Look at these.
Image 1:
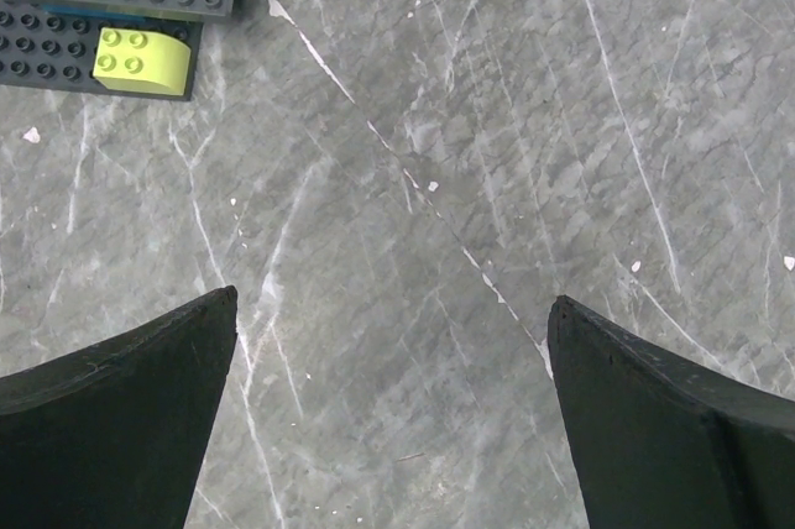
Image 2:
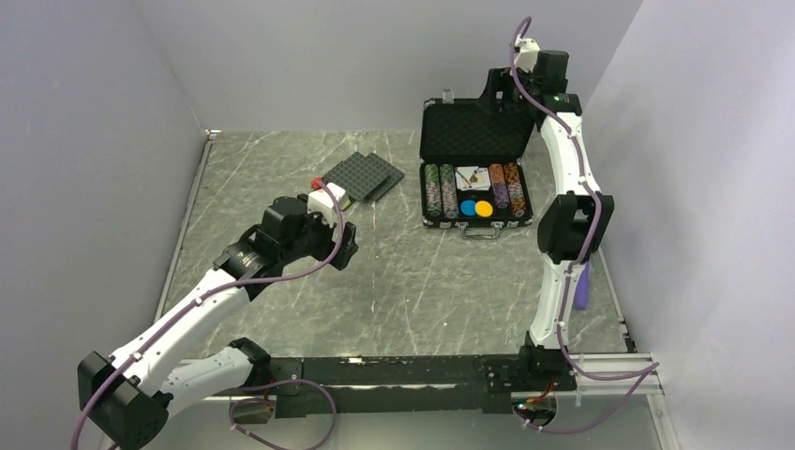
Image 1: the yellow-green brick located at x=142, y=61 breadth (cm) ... 3.8
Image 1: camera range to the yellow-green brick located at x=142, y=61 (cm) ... 32.0
